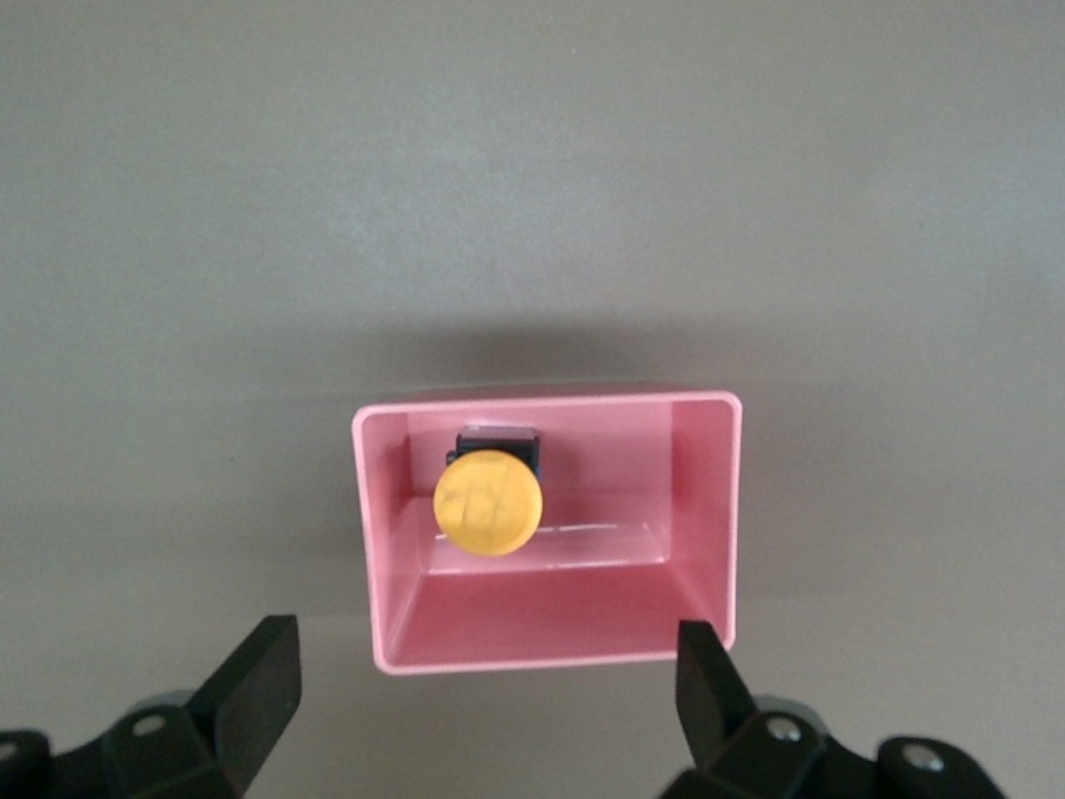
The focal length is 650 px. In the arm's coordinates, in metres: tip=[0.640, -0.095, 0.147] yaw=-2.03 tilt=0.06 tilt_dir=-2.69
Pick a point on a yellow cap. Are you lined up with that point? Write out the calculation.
Yellow cap: at (490, 498)
Spot straight below the gripper: (496, 541)
Offset right in the image ≈ -0.002 m
Offset up in the image ≈ 0.016 m
Image right, in the arm's axes = (cos(yaw), sin(yaw)) = (cos(-2.03), sin(-2.03)) = (-0.443, -0.896)
Image up, in the arm's axes = (-sin(yaw), cos(yaw)) = (0.896, -0.443)
Move = offset right × image right + offset up × image up = -0.002 × (-0.443, -0.896) + 0.016 × (0.896, -0.443) = (0.015, -0.005) m
Target = tip + move = (0.640, -0.095) + (0.015, -0.005) = (0.655, -0.100) m
Length of the move = √(0.015² + (-0.005)²) = 0.016 m
Lined up (within 0.02 m)? 0.016 < 0.02, so yes
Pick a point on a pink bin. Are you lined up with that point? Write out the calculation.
Pink bin: at (629, 553)
Spot straight below the gripper: (496, 541)
Offset right in the image ≈ 0.065 m
Offset up in the image ≈ -0.041 m
Image right, in the arm's axes = (cos(yaw), sin(yaw)) = (cos(-2.03), sin(-2.03)) = (-0.443, -0.896)
Image up, in the arm's axes = (-sin(yaw), cos(yaw)) = (0.896, -0.443)
Move = offset right × image right + offset up × image up = 0.065 × (-0.443, -0.896) + (-0.041) × (0.896, -0.443) = (-0.066, -0.040) m
Target = tip + move = (0.640, -0.095) + (-0.066, -0.040) = (0.574, -0.135) m
Length of the move = √((-0.066)² + (-0.040)²) = 0.077 m
Lined up (within 0.02 m)? 0.077 ≥ 0.02, so no
